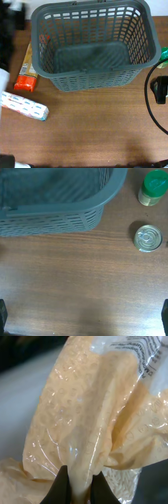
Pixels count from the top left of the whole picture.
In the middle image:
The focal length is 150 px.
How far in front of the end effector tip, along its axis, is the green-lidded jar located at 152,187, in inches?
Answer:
14.0 inches in the pointing direction.
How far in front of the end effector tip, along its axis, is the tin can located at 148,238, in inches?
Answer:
13.2 inches in the pointing direction.
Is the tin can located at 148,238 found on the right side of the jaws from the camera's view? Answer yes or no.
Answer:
yes
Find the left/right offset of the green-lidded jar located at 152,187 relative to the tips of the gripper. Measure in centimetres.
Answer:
Best guess: 17.3 centimetres to the right.
